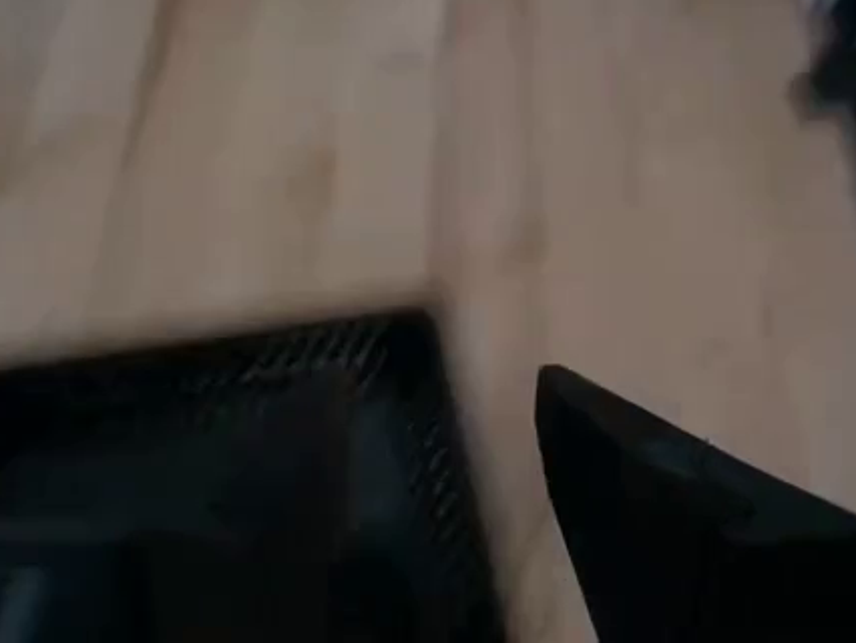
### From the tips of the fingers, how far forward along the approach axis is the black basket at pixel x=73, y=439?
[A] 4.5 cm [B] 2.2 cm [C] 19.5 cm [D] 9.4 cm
[D] 9.4 cm

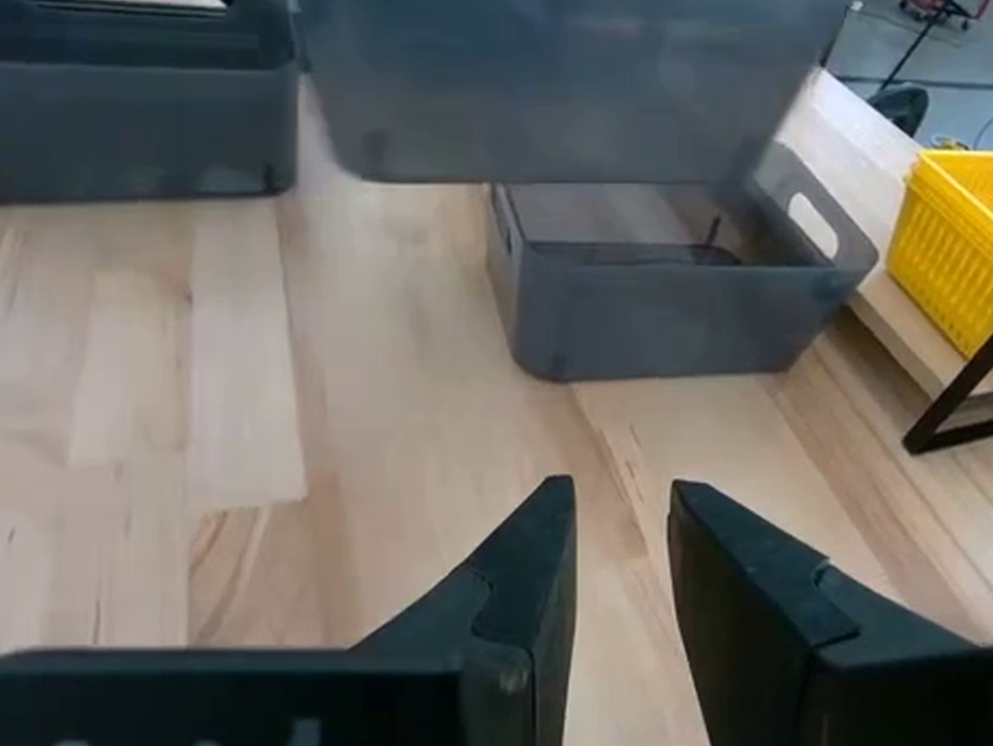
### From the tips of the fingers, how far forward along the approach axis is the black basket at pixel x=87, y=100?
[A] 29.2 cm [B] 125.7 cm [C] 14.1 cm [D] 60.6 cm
[A] 29.2 cm

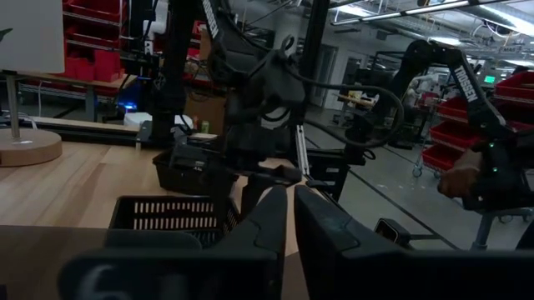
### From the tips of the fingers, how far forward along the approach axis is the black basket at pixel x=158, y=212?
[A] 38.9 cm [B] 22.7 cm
[B] 22.7 cm

